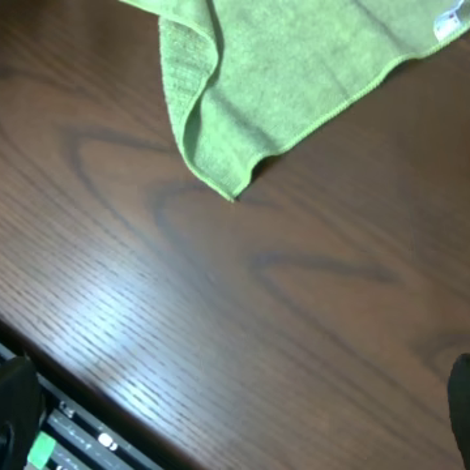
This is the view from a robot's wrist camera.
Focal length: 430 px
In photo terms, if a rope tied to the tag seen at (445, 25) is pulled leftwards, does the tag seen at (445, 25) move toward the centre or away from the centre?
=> toward the centre
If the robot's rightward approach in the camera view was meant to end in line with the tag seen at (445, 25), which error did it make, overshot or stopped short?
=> stopped short
